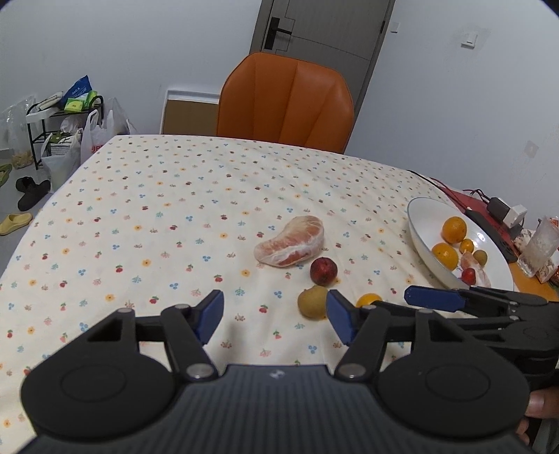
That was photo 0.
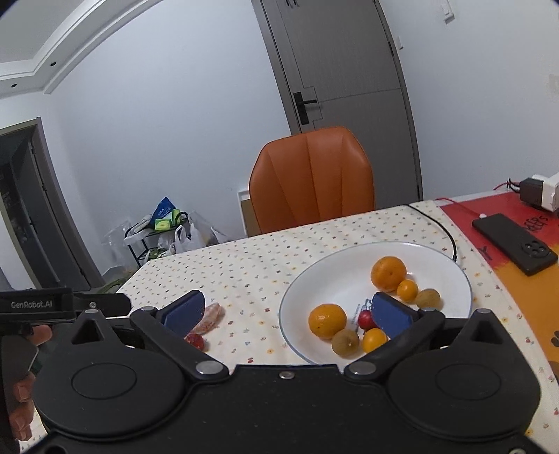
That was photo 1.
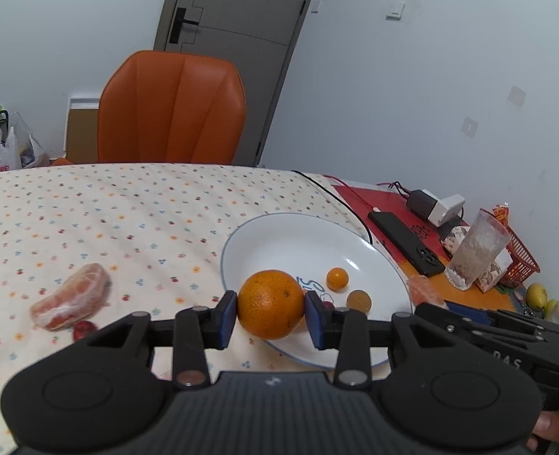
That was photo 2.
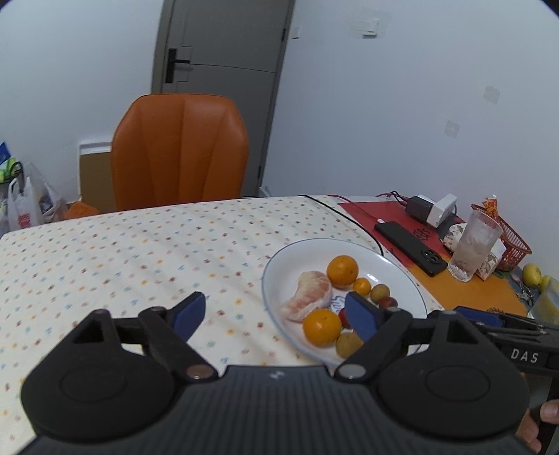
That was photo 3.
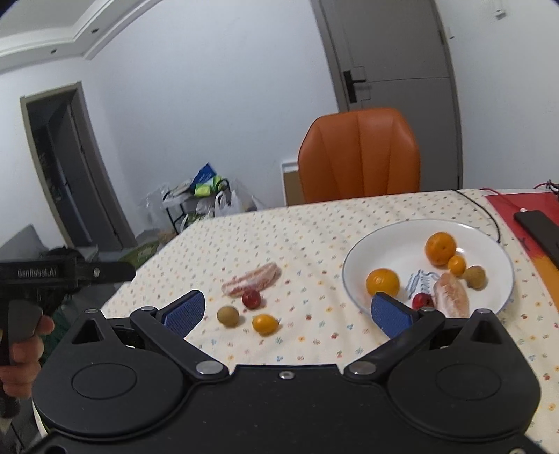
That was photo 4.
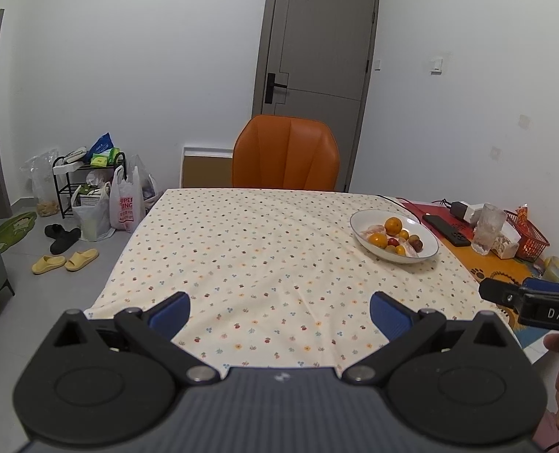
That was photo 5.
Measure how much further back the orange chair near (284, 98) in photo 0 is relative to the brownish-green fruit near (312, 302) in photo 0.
68.0 centimeters
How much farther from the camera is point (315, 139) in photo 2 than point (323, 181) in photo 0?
105.2 centimeters
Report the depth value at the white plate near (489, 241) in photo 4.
25.8 centimeters
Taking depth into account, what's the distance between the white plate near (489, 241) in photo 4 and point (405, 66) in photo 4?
169.9 centimeters
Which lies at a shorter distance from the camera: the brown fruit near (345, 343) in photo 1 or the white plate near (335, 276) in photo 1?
The brown fruit
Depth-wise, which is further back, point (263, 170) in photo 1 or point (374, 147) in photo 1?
Point (374, 147) in photo 1
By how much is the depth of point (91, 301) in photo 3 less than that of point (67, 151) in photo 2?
104.2 centimeters
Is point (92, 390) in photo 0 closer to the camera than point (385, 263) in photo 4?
Yes
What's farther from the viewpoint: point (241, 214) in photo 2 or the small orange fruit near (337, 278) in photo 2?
Point (241, 214) in photo 2
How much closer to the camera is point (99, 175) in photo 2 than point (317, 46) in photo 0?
106.2 centimeters
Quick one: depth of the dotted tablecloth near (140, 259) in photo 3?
32.4 centimeters
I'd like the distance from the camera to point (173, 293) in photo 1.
44.7 centimeters
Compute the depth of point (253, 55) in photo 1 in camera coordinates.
154.6 centimeters
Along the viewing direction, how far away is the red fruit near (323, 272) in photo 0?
22.7 centimeters
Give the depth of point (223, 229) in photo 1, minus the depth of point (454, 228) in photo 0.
178.9 centimeters
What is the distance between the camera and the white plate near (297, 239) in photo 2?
33.7 centimeters
